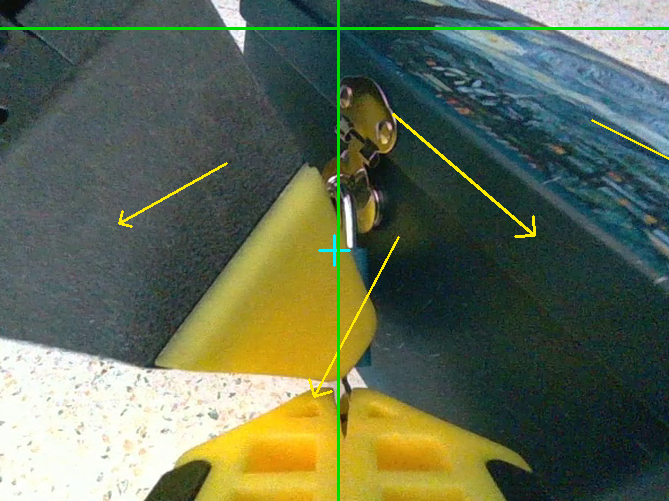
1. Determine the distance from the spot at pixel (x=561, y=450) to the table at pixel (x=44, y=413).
7.4 in
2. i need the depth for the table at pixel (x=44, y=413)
7.0 in
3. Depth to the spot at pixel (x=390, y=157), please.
3.7 in
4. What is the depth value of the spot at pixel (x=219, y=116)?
2.3 in
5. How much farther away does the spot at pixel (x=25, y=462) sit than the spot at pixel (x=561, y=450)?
3.5 in
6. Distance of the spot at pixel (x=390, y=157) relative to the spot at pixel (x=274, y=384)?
4.6 in
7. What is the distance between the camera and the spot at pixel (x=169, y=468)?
6.4 in
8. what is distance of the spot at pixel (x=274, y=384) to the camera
6.9 in
